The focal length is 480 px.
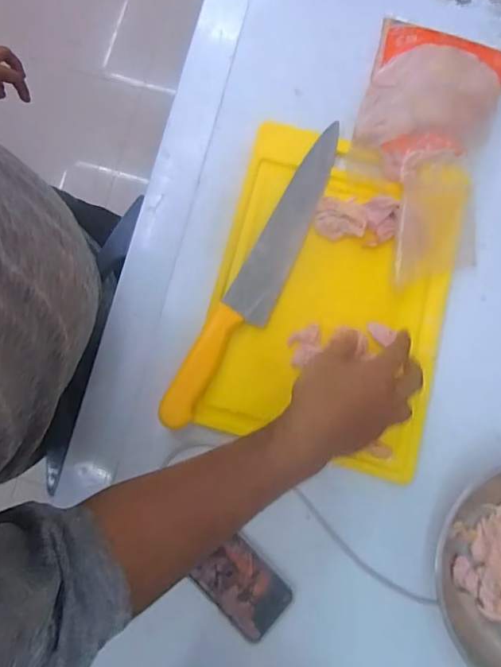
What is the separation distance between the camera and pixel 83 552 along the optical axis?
0.371 meters

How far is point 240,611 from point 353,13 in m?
0.687

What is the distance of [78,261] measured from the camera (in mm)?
405

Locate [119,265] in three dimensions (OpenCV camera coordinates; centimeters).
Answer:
(-15.5, -8.3, 55.4)

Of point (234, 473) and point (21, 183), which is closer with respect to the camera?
point (21, 183)

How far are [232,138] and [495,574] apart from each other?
0.532m

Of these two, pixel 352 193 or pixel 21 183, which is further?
pixel 352 193

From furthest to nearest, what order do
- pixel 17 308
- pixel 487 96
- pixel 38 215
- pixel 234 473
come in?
pixel 487 96
pixel 234 473
pixel 38 215
pixel 17 308

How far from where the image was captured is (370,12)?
1.855 ft

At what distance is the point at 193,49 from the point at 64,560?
1.779 ft

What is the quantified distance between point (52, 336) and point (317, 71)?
17.46 inches

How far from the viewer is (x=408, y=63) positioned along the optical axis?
1.689 ft

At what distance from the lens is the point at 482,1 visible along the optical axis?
0.571 meters

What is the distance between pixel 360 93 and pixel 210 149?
19.7cm

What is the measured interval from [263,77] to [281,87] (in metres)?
0.025

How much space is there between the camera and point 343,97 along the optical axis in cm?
55.7

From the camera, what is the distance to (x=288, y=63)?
1.820ft

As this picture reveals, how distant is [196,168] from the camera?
0.542 m

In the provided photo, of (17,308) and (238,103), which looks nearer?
(17,308)

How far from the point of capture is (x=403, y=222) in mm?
515

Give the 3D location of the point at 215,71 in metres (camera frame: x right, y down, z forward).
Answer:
(-0.042, -0.323, 0.545)

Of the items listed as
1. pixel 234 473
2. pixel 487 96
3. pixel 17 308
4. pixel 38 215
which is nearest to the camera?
pixel 17 308

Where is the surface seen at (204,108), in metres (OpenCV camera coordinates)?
(-0.055, -0.274, 0.544)
